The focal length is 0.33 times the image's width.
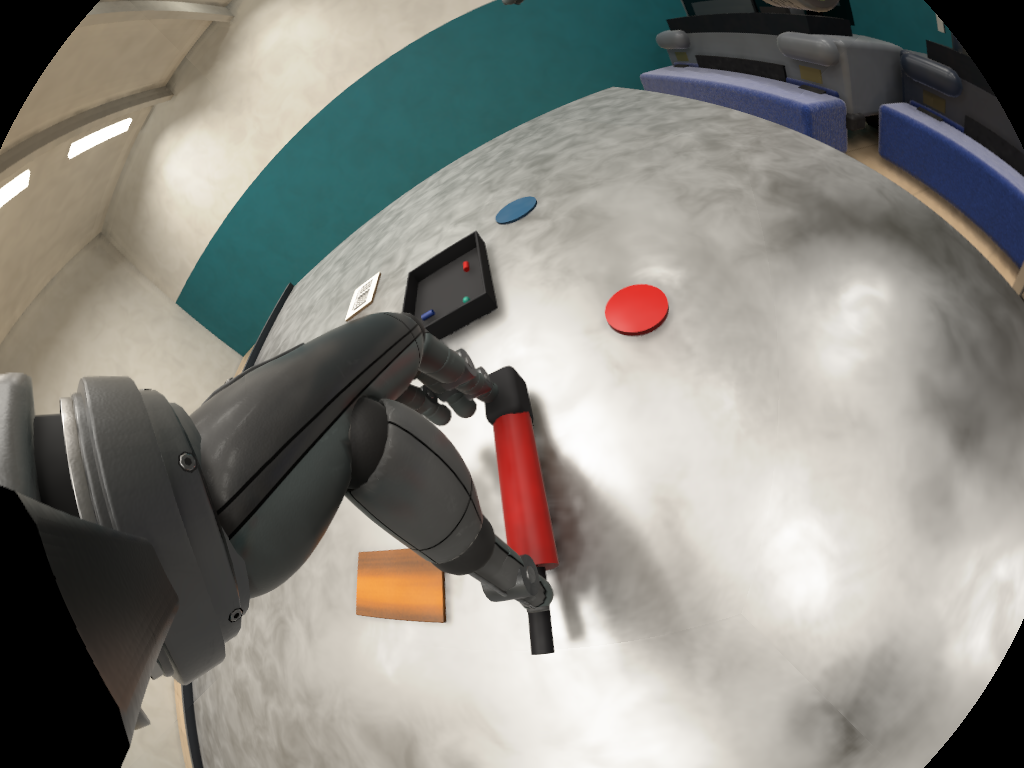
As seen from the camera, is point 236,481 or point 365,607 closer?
point 236,481

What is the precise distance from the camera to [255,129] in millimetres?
2531

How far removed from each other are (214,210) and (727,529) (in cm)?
593.0

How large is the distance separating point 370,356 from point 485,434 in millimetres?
184

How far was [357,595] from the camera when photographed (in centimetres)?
23.6

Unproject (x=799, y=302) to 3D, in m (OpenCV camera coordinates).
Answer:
(0.220, -0.062, 0.189)

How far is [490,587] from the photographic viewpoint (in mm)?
119

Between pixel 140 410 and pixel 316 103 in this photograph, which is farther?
pixel 316 103

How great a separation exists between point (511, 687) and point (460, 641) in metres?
0.049

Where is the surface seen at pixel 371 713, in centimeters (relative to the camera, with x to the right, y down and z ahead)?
(-11.6, 27.1, 16.7)

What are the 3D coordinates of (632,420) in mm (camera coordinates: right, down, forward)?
(81, 24, 217)

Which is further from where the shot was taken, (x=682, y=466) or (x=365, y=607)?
(x=365, y=607)

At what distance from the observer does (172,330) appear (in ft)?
12.380

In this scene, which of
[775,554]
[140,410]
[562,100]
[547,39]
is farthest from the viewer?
[562,100]

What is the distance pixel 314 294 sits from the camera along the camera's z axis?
0.841 meters

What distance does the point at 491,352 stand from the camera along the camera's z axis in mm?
321

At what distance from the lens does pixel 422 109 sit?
2.995m

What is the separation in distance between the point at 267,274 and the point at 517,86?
4.467 m

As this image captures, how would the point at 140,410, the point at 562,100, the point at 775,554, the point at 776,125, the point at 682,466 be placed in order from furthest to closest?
the point at 562,100
the point at 776,125
the point at 682,466
the point at 775,554
the point at 140,410

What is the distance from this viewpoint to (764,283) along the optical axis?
21.3cm

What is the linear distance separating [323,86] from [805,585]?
4.895 metres

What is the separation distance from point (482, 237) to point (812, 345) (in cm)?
43.7

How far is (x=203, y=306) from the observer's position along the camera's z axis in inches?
164.40
